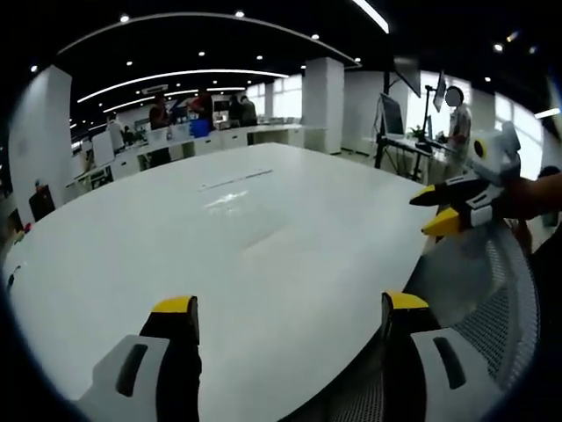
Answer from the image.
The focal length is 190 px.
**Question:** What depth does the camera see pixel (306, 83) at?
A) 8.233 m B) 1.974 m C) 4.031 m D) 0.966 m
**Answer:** C) 4.031 m

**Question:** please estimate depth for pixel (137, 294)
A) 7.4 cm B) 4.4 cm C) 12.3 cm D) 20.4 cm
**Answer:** D) 20.4 cm

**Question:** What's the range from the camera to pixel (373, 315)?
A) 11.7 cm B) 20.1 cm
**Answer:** B) 20.1 cm

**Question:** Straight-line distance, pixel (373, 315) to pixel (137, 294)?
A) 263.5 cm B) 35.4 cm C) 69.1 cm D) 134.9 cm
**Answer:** B) 35.4 cm

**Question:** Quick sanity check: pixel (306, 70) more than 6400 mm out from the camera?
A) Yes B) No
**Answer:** B) No

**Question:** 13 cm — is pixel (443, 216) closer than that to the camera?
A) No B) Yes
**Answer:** A) No

